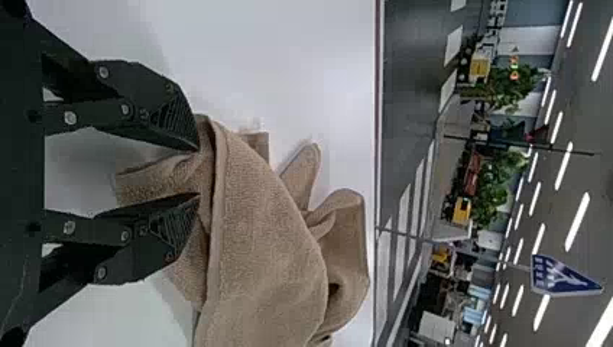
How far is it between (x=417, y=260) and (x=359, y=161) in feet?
24.08

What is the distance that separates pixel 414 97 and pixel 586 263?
4.01m

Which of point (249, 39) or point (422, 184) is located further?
point (422, 184)

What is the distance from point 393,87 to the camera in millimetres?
3446

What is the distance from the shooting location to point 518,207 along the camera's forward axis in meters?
9.12

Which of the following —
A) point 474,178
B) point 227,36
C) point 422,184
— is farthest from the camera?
point 474,178

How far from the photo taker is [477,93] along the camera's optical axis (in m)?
8.02

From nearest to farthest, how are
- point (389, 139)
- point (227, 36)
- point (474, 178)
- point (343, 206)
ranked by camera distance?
point (227, 36), point (343, 206), point (389, 139), point (474, 178)

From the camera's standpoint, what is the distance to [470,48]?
871.5cm

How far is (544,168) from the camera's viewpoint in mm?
8061

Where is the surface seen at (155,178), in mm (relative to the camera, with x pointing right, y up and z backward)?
(-91, -4, -189)

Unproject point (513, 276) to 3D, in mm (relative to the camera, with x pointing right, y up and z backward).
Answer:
(5189, -2620, -7763)

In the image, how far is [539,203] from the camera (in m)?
7.85

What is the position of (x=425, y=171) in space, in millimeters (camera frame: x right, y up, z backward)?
(2304, 19, -6050)

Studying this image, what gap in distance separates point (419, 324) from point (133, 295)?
9.00 m

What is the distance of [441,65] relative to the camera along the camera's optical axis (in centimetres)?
585.4

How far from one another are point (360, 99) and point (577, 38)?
12115mm

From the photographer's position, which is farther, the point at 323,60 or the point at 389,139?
the point at 389,139

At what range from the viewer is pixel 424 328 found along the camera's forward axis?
777.1 centimetres

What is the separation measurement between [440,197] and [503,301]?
309.1 centimetres

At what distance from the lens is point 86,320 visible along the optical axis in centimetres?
18.4

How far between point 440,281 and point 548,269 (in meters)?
6.02

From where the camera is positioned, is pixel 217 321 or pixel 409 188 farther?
pixel 409 188
